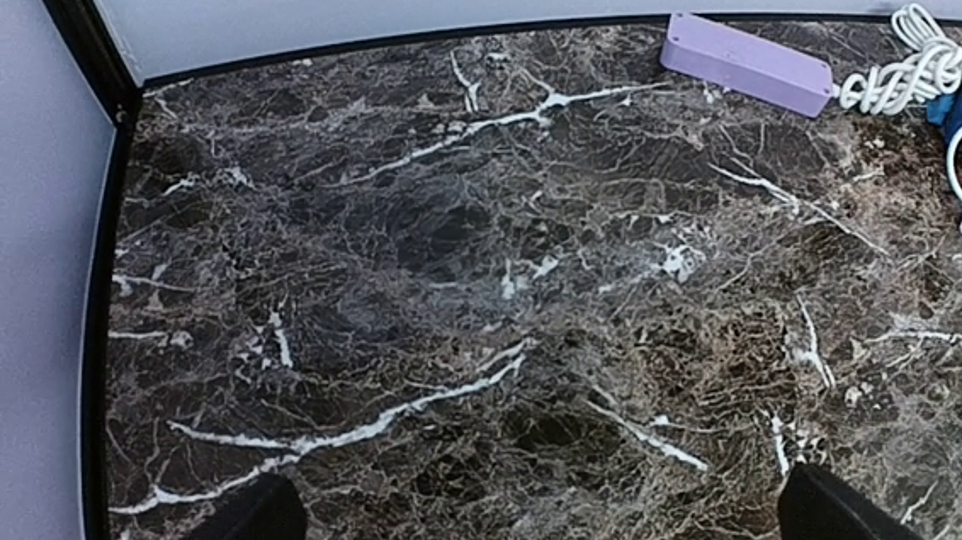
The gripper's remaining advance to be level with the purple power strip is 42.4 cm.
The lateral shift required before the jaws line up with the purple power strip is 14.5 cm right.
